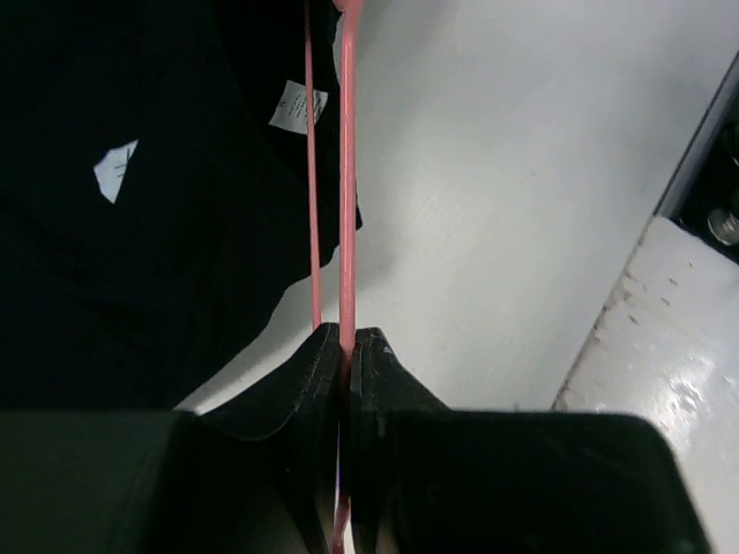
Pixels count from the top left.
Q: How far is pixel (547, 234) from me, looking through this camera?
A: Roughly 32.9 centimetres.
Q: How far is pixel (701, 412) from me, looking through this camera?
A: Roughly 30.2 centimetres.
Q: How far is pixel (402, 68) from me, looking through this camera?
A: Roughly 35.7 centimetres.
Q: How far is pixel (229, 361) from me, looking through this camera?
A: Roughly 27.3 centimetres.
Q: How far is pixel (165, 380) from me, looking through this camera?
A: Roughly 26.5 centimetres.
